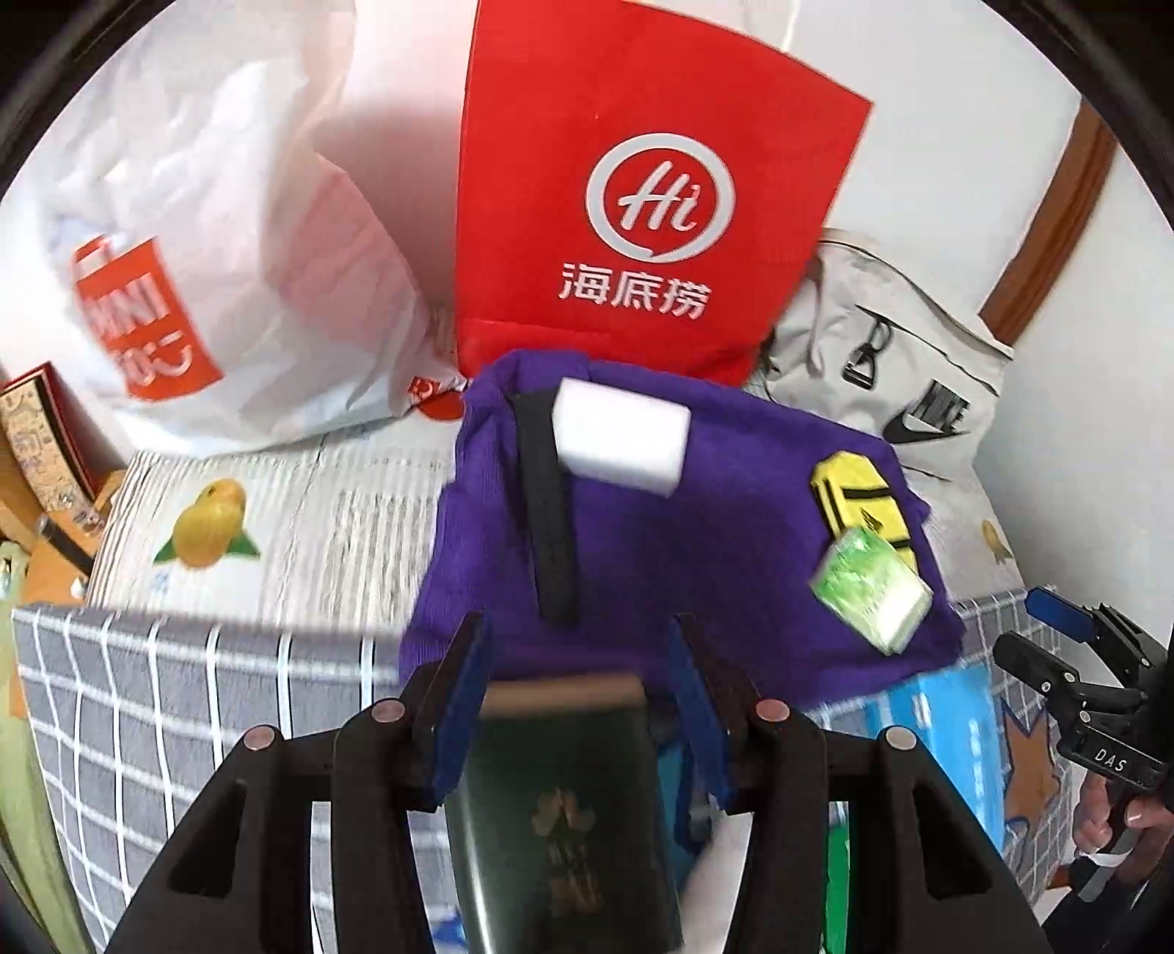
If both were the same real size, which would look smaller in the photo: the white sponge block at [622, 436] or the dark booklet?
The white sponge block
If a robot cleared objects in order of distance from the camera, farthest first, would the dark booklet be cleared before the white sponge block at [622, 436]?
No
